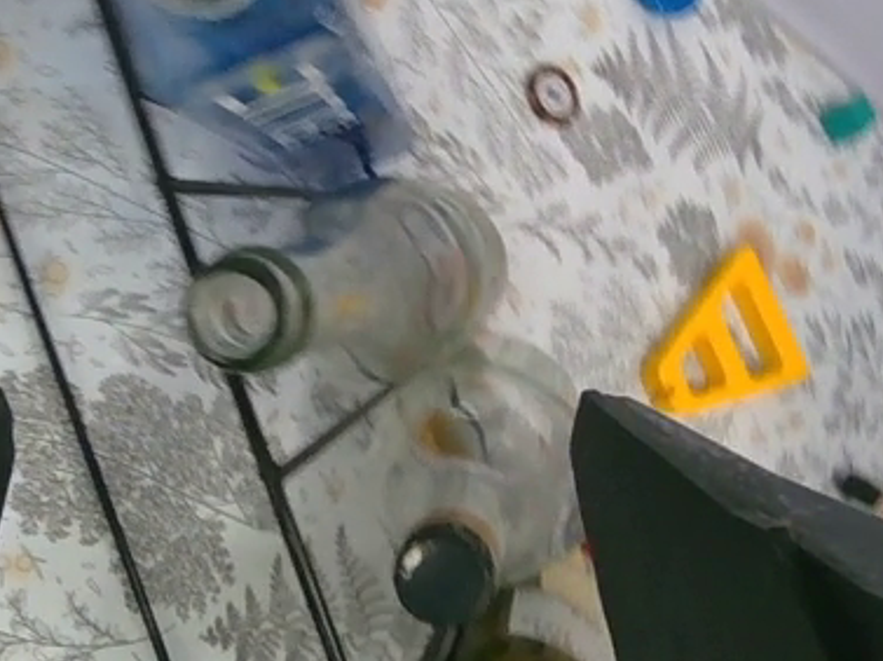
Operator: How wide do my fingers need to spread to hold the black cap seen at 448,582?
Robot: 3 cm
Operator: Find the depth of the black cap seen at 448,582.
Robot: 28 cm
